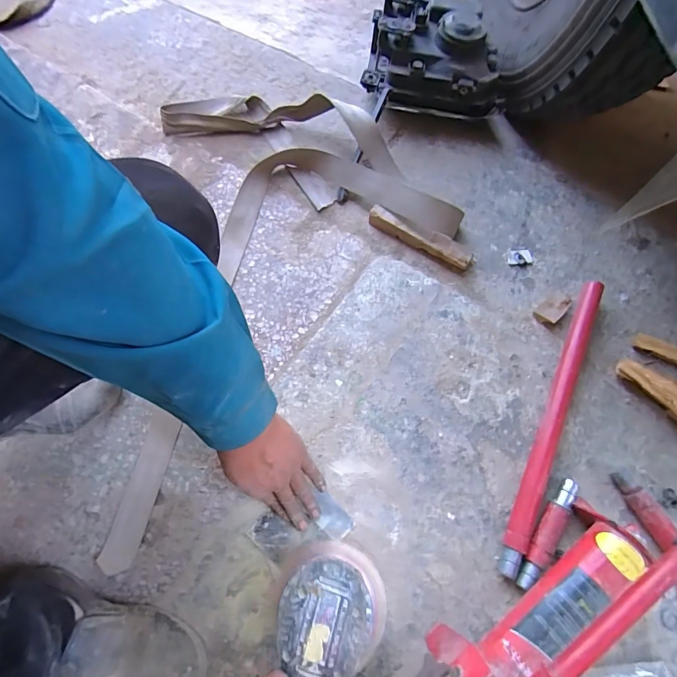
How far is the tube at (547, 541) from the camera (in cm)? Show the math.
Opposite edges: (571, 479), (524, 591)
Physical size ≈ 15.9 cm
Size in pixels = √((571 - 524)² + (591 - 479)²) = 121 px
Focal length ≈ 390 px
Depth = focal length × physical size / size in pixels = 390 × 15.9 / 121 = 51.2 cm
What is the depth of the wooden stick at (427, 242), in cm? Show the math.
Opposite edges: (370, 211), (471, 263)
Physical size ≈ 19.8 cm
Size in pixels = √((471 - 370)² + (263 - 211)²) = 114 px
Depth = focal length × physical size / size in pixels = 390 × 19.8 / 114 = 67.7 cm
